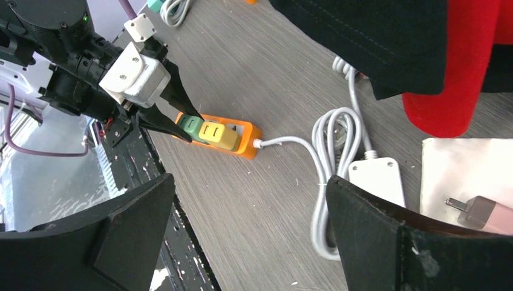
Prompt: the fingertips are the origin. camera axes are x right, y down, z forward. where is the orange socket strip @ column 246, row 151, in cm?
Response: (-0.7, -1.4, 22.7)

